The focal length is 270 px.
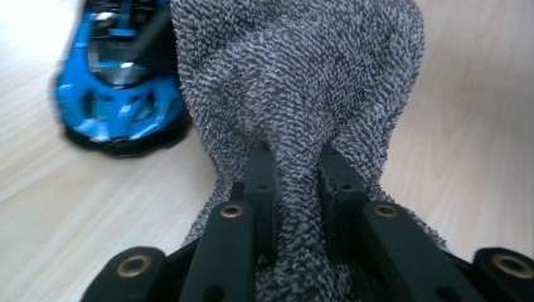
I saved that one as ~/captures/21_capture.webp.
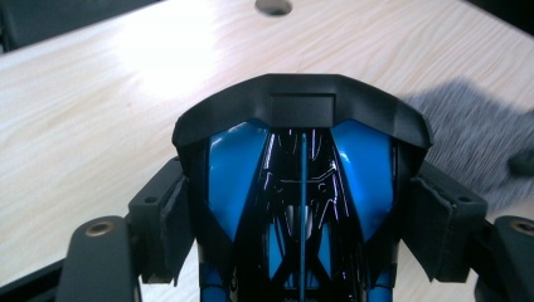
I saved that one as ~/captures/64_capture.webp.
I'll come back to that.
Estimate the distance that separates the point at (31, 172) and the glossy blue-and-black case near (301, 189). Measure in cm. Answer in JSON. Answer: {"result_cm": 24.1}
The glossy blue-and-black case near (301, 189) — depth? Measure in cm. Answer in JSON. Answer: {"result_cm": 7.4}
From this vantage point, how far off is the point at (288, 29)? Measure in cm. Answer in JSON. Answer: {"result_cm": 33.5}
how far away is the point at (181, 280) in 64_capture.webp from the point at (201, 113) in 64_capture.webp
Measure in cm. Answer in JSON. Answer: {"result_cm": 15.4}
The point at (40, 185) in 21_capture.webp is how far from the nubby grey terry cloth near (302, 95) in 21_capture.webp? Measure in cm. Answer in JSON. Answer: {"result_cm": 14.4}
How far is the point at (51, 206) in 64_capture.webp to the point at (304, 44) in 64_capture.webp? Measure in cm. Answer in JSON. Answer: {"result_cm": 29.2}
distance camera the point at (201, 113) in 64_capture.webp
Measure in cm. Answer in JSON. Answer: {"result_cm": 7.5}
